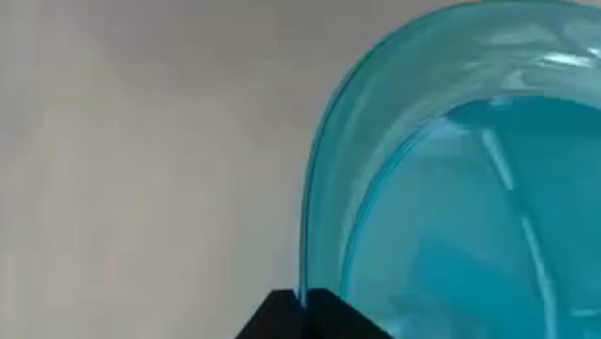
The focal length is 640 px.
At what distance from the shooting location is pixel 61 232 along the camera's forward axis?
0.485ft

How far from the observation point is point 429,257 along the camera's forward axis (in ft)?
0.497

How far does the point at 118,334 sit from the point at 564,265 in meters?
0.107

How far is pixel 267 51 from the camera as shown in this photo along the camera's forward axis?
0.173m

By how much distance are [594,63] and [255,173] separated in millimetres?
97

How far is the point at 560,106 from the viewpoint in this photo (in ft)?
0.567

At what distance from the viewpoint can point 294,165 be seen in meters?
0.162

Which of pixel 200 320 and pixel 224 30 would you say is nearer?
pixel 200 320

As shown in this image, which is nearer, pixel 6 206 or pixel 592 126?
pixel 6 206

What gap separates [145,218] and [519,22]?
11.2cm

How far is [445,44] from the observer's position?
17.4cm

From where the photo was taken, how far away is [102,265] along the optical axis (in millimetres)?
146

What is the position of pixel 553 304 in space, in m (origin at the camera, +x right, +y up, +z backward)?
(0.059, -0.032, -0.154)

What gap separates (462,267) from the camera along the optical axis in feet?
0.498

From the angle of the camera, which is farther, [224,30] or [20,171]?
[224,30]

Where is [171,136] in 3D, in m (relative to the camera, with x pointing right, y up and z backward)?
(-0.033, 0.008, -0.161)

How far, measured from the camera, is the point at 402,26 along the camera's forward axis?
0.179 metres

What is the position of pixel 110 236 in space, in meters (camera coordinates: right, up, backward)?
(-0.046, -0.016, -0.149)

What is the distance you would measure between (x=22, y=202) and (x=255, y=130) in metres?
0.061

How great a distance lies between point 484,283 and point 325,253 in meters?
0.037

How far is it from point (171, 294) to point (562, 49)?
123mm
